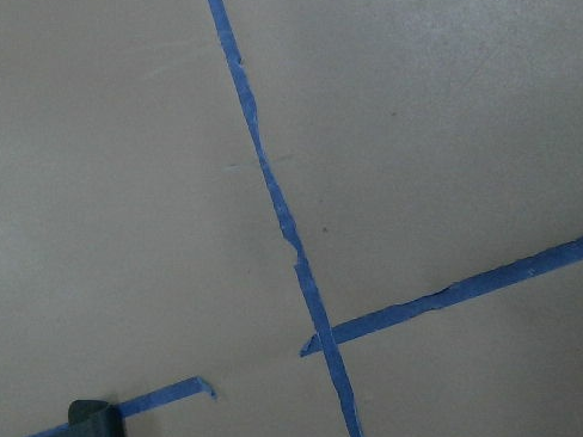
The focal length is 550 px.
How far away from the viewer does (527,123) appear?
10.83 inches

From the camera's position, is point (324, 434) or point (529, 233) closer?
point (529, 233)

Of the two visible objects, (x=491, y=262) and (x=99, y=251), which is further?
(x=99, y=251)

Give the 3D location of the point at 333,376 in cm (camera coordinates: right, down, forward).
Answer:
(2.4, 8.9, 30.9)

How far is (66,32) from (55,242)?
16.0cm

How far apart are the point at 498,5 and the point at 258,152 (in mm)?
156

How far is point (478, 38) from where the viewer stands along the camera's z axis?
0.289m

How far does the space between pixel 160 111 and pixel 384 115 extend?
6.19 inches

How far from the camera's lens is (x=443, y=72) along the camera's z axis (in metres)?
0.295

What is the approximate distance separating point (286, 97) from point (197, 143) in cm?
6.8

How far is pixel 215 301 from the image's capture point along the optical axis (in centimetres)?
34.7

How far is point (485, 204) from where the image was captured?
28.1cm

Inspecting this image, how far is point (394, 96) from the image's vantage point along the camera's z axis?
30.6cm

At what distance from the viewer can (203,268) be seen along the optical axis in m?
0.353

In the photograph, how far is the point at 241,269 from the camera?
1.117 feet

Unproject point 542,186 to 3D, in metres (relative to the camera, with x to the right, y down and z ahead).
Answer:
(0.124, -0.016, 0.270)

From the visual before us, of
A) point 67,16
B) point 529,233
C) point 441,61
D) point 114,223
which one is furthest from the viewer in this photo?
point 67,16

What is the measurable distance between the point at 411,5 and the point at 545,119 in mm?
98

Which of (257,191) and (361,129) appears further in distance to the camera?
(257,191)

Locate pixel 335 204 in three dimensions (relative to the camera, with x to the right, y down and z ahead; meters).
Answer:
(0.025, -0.008, 0.317)

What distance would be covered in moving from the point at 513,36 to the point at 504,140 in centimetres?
5.4

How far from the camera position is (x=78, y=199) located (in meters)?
0.404

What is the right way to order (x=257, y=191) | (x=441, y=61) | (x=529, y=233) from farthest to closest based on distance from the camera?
(x=257, y=191)
(x=441, y=61)
(x=529, y=233)
